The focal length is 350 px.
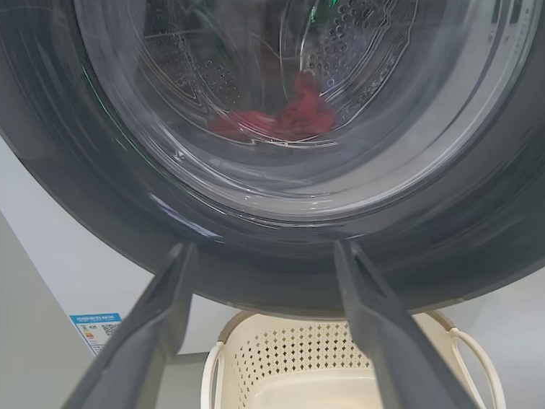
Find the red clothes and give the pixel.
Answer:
[282,124]

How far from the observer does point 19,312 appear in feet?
1.58

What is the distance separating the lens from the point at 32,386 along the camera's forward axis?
1.361 feet

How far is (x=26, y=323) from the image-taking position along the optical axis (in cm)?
47.1

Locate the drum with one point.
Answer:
(361, 44)

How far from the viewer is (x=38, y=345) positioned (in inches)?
17.86

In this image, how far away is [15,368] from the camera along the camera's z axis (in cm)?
42.4

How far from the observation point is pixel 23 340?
1.487ft
